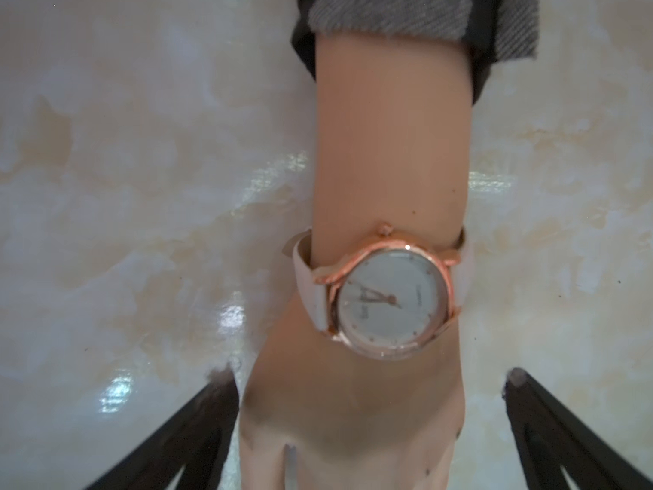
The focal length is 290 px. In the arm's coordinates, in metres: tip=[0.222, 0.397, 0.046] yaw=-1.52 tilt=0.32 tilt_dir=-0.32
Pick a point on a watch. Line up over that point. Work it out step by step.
Watch: at (348, 292)
Going straight down, the gripper lands at: (358, 337)
Error right in the image ≈ -0.007 m
Error up in the image ≈ 0.040 m
Image right, in the arm's axes = (cos(yaw), sin(yaw)) = (cos(-1.52), sin(-1.52)) = (0.051, -0.999)
Image up, in the arm's axes = (-sin(yaw), cos(yaw)) = (0.999, 0.051)
Move = error right * image right + error up * image up = -0.007 * (0.051, -0.999) + 0.040 * (0.999, 0.051) = (0.040, 0.009) m
Goal = tip + move = (0.222, 0.397) + (0.040, 0.009) = (0.262, 0.406) m
Length of the move = sqrt(0.040^2 + 0.009^2) = 0.041 m
Lined up already (within 0.02 m)? 0.041 >= 0.02, so no
